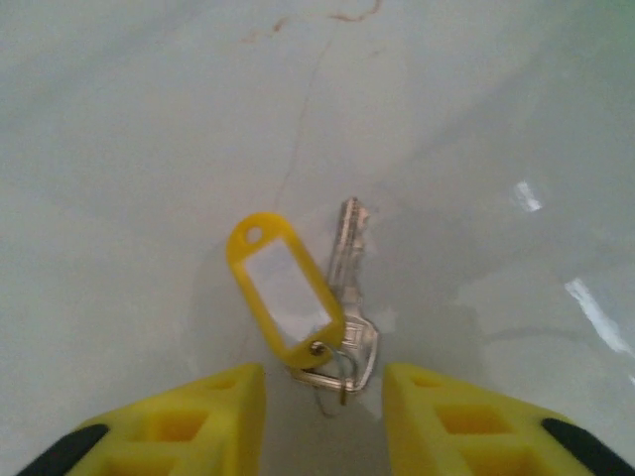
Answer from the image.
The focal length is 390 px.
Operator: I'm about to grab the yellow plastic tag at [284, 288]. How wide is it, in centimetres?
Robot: 2.2
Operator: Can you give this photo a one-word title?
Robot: Key
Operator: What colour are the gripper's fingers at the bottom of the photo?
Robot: Yellow with black parts
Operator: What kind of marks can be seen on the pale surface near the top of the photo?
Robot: There are a few reddish-brown smudges and a thin, faint line.
